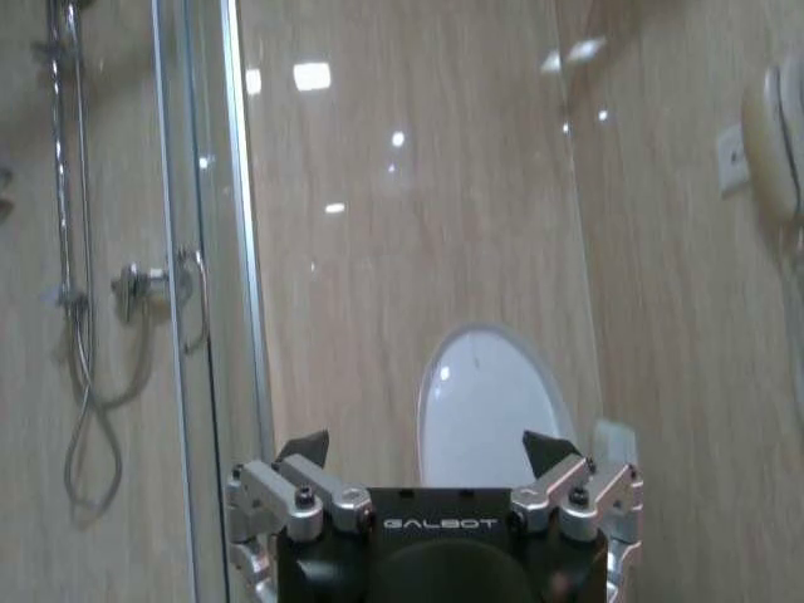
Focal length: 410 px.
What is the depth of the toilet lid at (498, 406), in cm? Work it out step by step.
Physical span ≈ 36.1 cm
Edges: (418, 406), (563, 406)
Span in the image = 563 - 418 = 145 px
Depth = focal length · physical span / span in the image = 410 · 36.1 / 145 = 102.1 cm
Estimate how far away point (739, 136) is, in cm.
81.3
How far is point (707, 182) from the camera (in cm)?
89.5
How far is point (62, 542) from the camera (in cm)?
110.0
